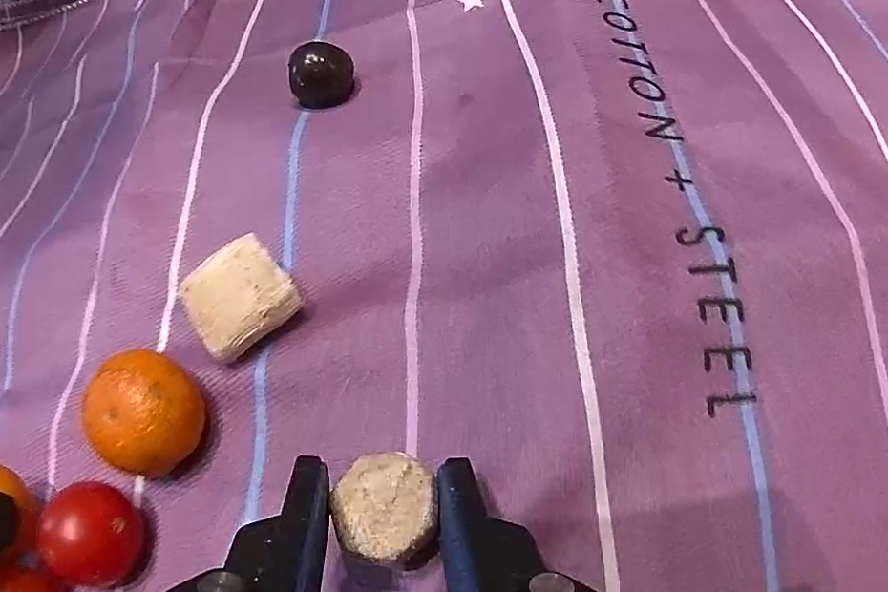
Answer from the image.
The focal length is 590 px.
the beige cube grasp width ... 30 mm.
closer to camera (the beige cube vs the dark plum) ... The beige cube.
